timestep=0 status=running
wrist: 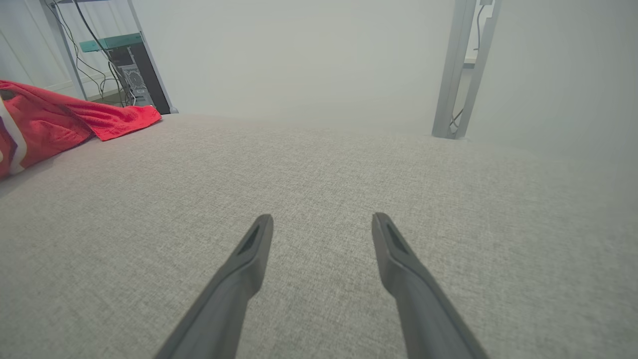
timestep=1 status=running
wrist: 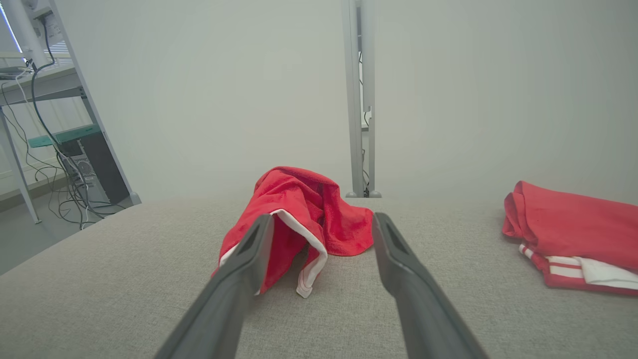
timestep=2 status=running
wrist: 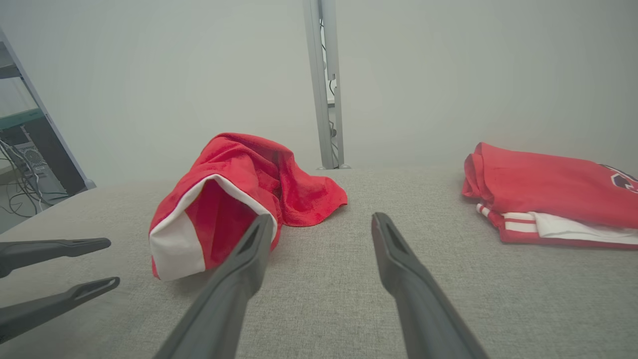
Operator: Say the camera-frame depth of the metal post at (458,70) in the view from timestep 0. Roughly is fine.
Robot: 0.49 m
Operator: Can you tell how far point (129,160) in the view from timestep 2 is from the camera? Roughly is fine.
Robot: 0.89 m
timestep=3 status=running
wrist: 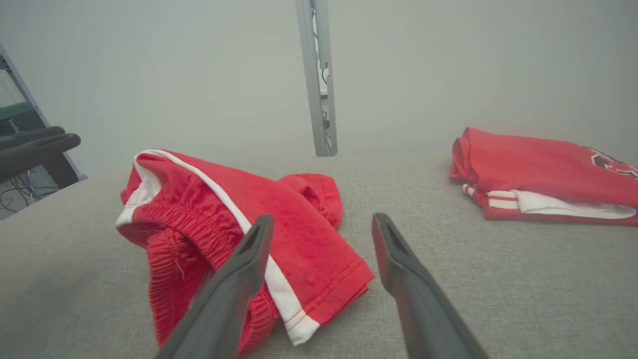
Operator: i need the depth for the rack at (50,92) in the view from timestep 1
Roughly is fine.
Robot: 1.00 m
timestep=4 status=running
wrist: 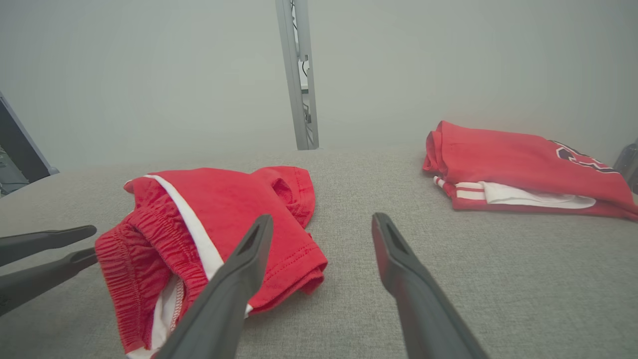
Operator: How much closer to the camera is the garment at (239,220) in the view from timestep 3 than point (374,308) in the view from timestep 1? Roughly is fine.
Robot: 0.06 m
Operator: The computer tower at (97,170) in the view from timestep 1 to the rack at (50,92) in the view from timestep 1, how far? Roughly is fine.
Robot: 0.65 m
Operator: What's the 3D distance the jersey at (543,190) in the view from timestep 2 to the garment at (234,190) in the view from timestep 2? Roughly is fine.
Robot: 0.32 m
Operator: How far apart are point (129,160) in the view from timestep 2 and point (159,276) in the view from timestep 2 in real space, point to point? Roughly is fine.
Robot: 0.93 m
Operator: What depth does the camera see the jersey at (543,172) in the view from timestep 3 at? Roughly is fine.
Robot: 0.27 m
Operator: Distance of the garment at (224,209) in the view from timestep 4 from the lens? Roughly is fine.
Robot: 0.18 m
